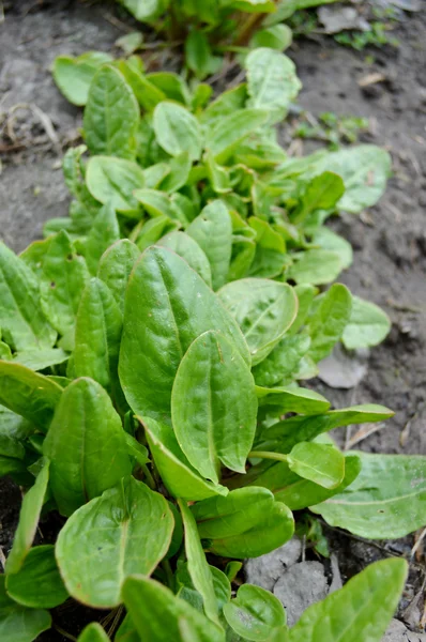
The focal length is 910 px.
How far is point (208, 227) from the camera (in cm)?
60.7
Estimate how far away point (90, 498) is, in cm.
51.6
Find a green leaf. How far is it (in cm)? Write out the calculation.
Location: (166, 326)
Edge pixels: (142, 414), (183, 260)
Size in the image = sqrt((183 - 142)**2 + (414 - 260)**2) = 159 px
Physical size ~ 9.0 cm
Depth = focal length * physical size / size in the image = 910 * 9.0 / 159 = 51.5 cm
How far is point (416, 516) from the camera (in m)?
0.561
